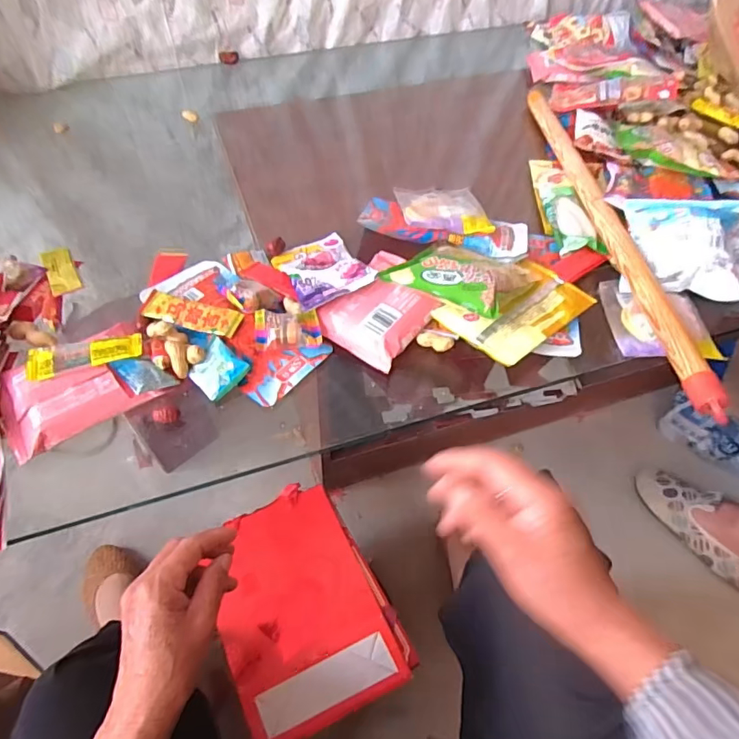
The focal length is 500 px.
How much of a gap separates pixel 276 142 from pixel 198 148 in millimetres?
157

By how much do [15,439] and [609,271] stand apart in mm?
642

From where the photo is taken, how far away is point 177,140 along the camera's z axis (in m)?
0.93

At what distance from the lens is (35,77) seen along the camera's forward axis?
762 millimetres

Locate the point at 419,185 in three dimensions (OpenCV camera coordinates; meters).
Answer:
(0.112, -0.425, 1.193)

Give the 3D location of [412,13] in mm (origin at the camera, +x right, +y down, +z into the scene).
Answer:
(75, -638, 939)

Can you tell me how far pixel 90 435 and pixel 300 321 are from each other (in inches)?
24.52

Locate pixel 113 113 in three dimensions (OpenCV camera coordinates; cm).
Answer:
(-43.5, -43.1, 85.5)

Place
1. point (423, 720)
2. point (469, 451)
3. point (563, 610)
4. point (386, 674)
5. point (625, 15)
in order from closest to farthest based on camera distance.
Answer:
point (563, 610) < point (469, 451) < point (386, 674) < point (423, 720) < point (625, 15)

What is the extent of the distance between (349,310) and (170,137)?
643mm

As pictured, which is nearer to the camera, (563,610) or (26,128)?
(563,610)

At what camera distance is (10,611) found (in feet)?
2.57

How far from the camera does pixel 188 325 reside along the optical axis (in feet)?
1.65

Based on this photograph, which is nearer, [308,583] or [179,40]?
[308,583]

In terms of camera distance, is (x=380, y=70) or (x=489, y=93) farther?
(x=489, y=93)

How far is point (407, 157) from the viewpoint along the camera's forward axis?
114.8 cm

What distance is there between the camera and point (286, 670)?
572mm

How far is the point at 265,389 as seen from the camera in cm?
48.5

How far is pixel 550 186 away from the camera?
67.2cm

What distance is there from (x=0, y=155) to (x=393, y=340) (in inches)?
30.23

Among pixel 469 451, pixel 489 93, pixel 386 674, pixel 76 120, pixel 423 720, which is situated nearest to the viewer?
pixel 469 451

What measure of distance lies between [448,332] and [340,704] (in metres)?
0.43

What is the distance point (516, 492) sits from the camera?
1.059ft
